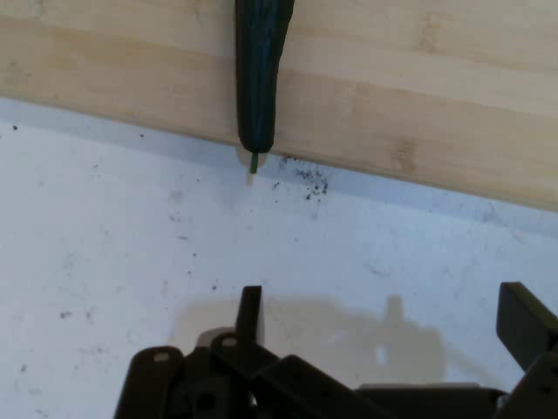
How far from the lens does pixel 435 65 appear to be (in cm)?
29.8

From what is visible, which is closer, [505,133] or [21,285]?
[505,133]

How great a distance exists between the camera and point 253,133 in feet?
0.94

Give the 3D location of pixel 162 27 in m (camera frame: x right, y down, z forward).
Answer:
(-0.073, -0.113, 0.330)

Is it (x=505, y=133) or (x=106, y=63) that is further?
(x=106, y=63)

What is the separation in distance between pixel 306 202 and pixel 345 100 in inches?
2.50

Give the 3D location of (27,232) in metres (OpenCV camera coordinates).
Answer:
(-0.156, 0.015, 0.330)

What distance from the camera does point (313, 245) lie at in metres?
0.31

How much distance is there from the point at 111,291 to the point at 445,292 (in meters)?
0.20

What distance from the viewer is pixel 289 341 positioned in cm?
30.8

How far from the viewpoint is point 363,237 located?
311 mm

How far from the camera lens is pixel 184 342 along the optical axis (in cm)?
31.4

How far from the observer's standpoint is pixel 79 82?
333 mm

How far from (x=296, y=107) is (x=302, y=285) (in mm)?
105

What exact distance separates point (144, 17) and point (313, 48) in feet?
0.36

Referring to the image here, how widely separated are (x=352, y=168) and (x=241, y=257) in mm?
85

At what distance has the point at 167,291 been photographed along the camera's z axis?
318 millimetres

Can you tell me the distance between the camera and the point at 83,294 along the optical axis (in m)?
0.32

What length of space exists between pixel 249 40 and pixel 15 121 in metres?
0.17

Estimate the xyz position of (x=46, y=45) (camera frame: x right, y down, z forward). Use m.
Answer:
(-0.148, -0.103, 0.337)

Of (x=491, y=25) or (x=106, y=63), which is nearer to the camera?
(x=491, y=25)
